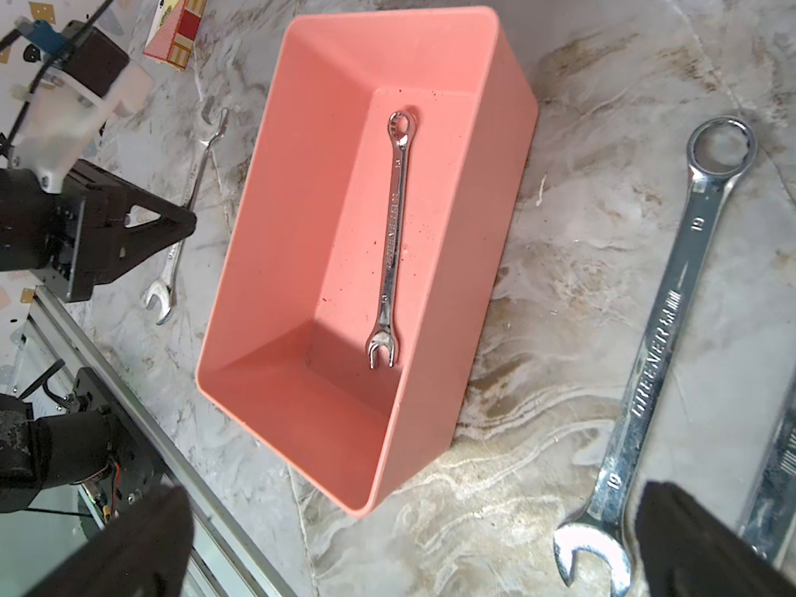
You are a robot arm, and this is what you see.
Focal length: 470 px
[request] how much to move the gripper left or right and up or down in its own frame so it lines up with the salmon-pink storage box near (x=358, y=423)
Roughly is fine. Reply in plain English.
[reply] The alignment correction needed for the salmon-pink storage box near (x=358, y=423) in the gripper's frame is 4 cm to the left and 15 cm down.
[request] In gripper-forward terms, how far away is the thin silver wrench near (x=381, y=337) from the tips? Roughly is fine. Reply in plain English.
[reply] Close to 20 cm.
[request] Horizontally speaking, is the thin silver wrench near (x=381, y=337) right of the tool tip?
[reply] No.
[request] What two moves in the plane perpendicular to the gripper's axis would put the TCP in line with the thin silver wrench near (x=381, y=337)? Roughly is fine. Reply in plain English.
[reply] The alignment correction needed for the thin silver wrench near (x=381, y=337) in the end effector's frame is 3 cm to the left and 11 cm down.
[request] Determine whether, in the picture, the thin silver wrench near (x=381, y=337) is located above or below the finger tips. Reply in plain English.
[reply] The thin silver wrench near (x=381, y=337) appears above the finger tips in the picture.
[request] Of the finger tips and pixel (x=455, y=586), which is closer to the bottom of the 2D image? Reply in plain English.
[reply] Pixel (x=455, y=586) is closer to the bottom edge than the finger tips.
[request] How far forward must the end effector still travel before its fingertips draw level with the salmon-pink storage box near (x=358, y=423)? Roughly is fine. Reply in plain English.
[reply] Around 16 cm forward.
